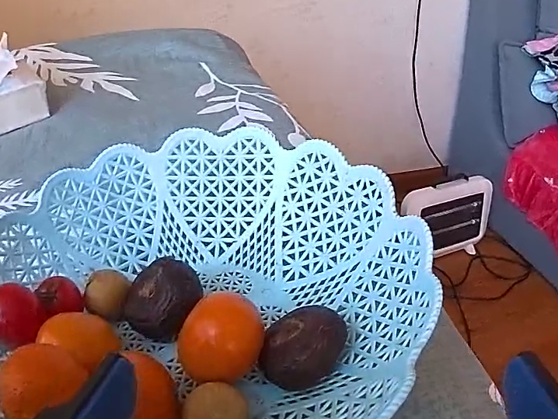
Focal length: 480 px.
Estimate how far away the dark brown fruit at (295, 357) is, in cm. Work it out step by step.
Actual span ~ 3.8 cm
Edge pixels: (278, 386), (325, 307)
Span in the image = sqrt((325 - 278)**2 + (386 - 307)**2) = 92 px
Distance from the camera = focal length * actual span / span in the image = 480 * 3.8 / 92 = 19.8 cm
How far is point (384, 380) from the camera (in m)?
0.163
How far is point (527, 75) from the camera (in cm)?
127.8
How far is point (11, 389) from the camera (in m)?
0.141
